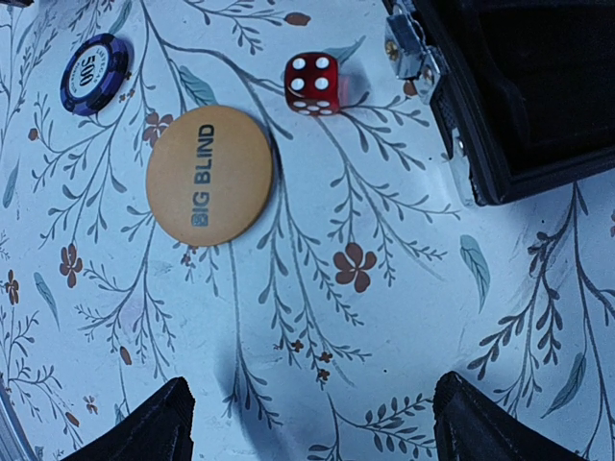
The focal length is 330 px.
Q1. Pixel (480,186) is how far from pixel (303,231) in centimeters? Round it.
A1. 5

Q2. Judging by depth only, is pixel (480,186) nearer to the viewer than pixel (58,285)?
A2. yes

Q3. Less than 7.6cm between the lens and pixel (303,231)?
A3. no

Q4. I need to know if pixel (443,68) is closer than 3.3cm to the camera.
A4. no

